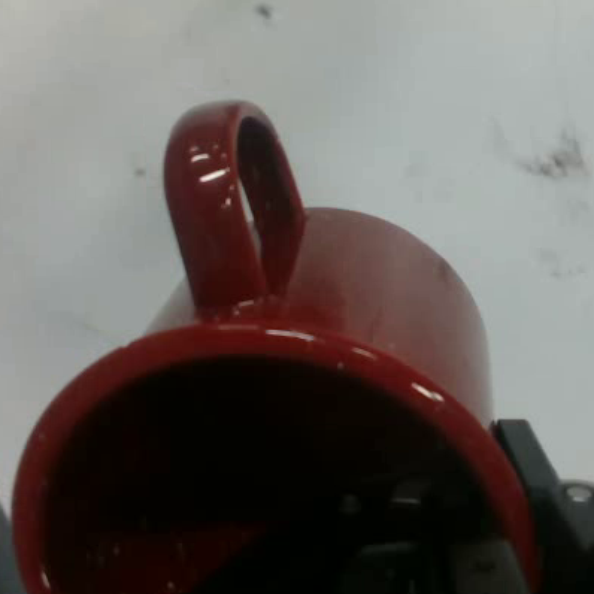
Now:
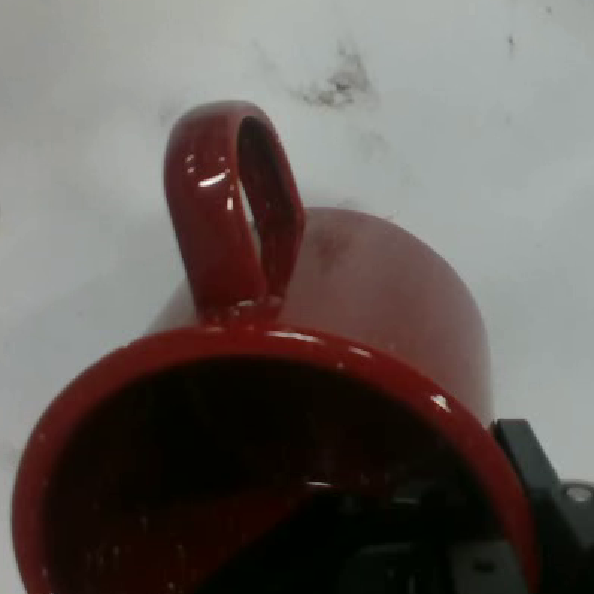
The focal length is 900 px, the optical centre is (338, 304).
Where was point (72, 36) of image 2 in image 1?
[349, 103]
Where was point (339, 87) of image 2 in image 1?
[557, 162]
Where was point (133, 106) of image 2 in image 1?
[388, 160]
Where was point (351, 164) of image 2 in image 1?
[558, 224]
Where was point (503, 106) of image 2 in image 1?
out of view
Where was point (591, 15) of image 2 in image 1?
out of view
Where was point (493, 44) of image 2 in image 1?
out of view
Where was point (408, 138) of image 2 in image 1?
out of view
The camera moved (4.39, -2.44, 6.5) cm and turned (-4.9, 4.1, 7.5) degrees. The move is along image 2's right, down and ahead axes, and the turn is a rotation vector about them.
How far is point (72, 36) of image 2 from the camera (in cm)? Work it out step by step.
Match in image 1: (349, 103)
Lens distortion: small
Without the rotation = (349, 103) rotated by (4.9, -4.1, -7.5) degrees = (252, 24)
Disparity in x = 252 − 72 = 180 px
Pixels from centre = 252 − 338 = -86 px
Depth = (focal length × move right − pixels from centre × move ahead) ÷ disparity = (900 × 4.39 − (-86) × 6.5) ÷ 180 = (3951 − (-559)) ÷ 180 = 4510 ÷ 180 = 25.1 cm
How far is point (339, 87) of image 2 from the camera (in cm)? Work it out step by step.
Match in image 1: (557, 162)
Lens distortion: small
Without the rotation = (557, 162) rotated by (4.9, -4.1, -7.5) degrees = (468, 61)
Disparity in x = 468 − 339 = 129 px
Pixels from centre = 468 − 338 = 130 px
Depth = (focal length × move right − pixels from centre × move ahead) ÷ disparity = (900 × 4.39 − 130 × 6.5) ÷ 129 = (3951 − 845) ÷ 129 = 3106 ÷ 129 = 24.1 cm
